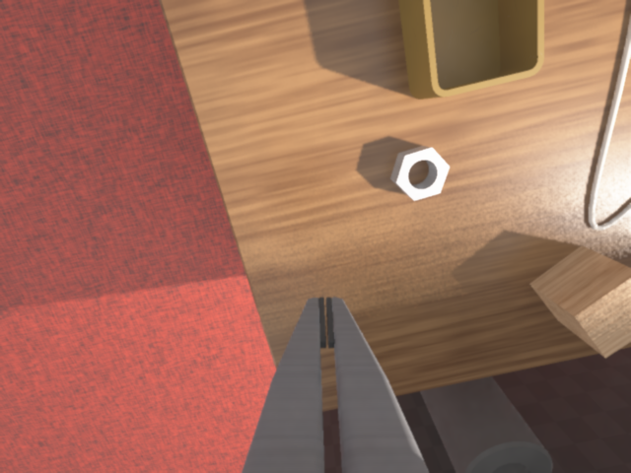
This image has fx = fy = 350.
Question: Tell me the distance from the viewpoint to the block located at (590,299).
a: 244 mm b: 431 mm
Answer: a

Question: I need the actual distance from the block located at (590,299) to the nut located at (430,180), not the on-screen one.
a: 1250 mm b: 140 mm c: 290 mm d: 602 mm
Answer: b

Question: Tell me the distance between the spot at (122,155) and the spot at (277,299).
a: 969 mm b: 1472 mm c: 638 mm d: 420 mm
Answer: a

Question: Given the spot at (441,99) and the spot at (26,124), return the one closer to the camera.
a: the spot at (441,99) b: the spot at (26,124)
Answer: a

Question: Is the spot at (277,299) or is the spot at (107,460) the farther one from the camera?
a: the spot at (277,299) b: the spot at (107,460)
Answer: b

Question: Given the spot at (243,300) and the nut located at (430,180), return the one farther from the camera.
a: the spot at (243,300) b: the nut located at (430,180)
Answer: a

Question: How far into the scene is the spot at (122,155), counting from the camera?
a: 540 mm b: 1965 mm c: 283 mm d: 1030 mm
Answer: d

